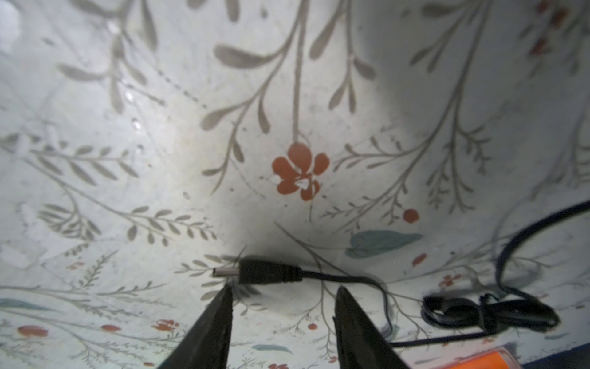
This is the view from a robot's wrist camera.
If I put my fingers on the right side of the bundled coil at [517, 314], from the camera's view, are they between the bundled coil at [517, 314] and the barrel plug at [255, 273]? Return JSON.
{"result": "no"}
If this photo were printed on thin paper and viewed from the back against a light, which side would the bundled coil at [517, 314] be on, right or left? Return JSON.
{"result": "left"}
